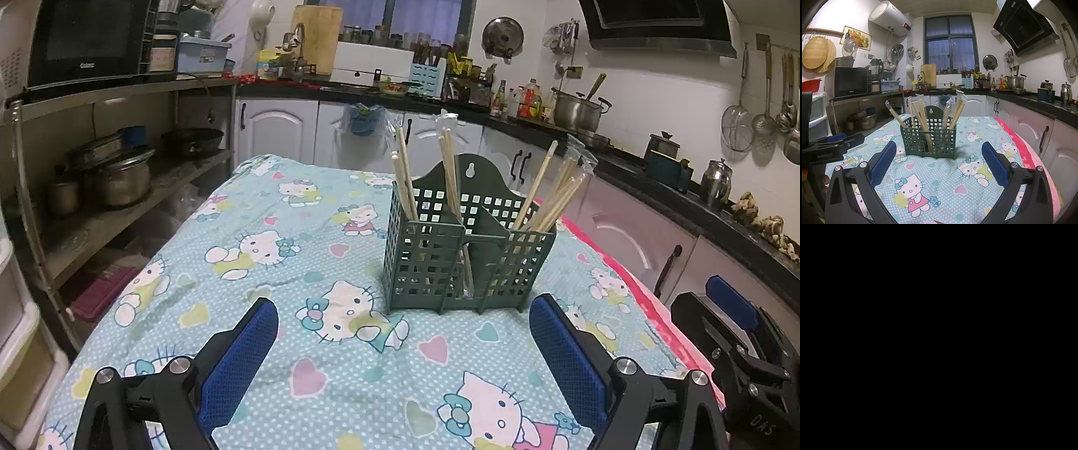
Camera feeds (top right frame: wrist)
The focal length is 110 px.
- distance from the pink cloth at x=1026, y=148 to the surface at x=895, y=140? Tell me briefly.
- Approximately 57 centimetres.
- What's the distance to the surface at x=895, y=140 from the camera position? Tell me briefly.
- Roughly 45 centimetres.
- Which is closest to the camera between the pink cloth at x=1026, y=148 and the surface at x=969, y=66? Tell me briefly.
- Pretty sure it's the pink cloth at x=1026, y=148.
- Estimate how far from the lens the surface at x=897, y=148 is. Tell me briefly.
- About 38 centimetres from the camera.
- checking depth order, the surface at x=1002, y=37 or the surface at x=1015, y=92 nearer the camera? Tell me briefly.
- The surface at x=1015, y=92 sits closer.
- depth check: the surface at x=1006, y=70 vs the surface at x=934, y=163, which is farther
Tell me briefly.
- I'd go with the surface at x=1006, y=70.
